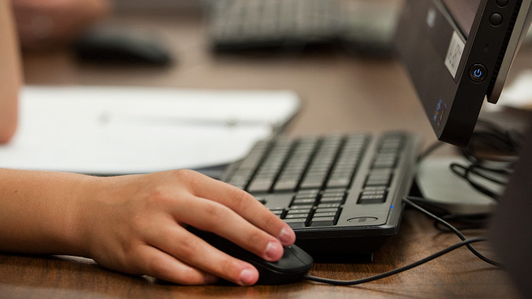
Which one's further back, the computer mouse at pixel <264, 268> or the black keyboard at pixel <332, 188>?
the black keyboard
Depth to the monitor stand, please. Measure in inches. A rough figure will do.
43 inches
